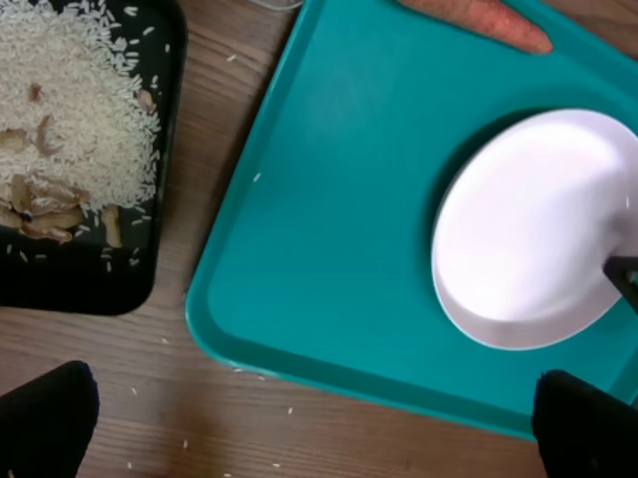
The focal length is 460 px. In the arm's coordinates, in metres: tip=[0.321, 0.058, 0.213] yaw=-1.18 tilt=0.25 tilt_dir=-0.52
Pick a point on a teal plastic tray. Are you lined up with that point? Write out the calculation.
Teal plastic tray: pixel (395, 91)
Going straight down, the gripper lands at: (248, 179)
Gap right in the picture ≈ 0.096 m
Gap up in the picture ≈ 0.055 m
Picture right, in the arm's axes = (cos(yaw), sin(yaw)) = (cos(-1.18), sin(-1.18)) = (0.381, -0.925)
Picture up, in the arm's axes = (-sin(yaw), cos(yaw)) = (0.925, 0.381)
Move = gap right × picture right + gap up × picture up = 0.096 × (0.381, -0.925) + 0.055 × (0.925, 0.381) = (0.087, -0.068) m
New position = tip + move = (0.321, 0.058) + (0.087, -0.068) = (0.408, -0.010) m
Length of the move = √(0.087² + (-0.068)²) = 0.110 m
Lined up (within 0.02 m)? 0.110 ≥ 0.02, so no
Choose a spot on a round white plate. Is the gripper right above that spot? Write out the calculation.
Round white plate: pixel (549, 207)
Going straight down, the gripper lands at: (248, 179)
Gap right in the picture ≈ 0.225 m
Gap up in the picture ≈ -0.027 m
Picture right, in the arm's axes = (cos(yaw), sin(yaw)) = (cos(-1.18), sin(-1.18)) = (0.381, -0.925)
Picture up, in the arm's axes = (-sin(yaw), cos(yaw)) = (0.925, 0.381)
Move = gap right × picture right + gap up × picture up = 0.225 × (0.381, -0.925) + (-0.027) × (0.925, 0.381) = (0.061, -0.218) m
New position = tip + move = (0.321, 0.058) + (0.061, -0.218) = (0.382, -0.160) m
Length of the move = √(0.061² + (-0.218)²) = 0.226 m
Lined up (within 0.02 m)? 0.226 ≥ 0.02, so no
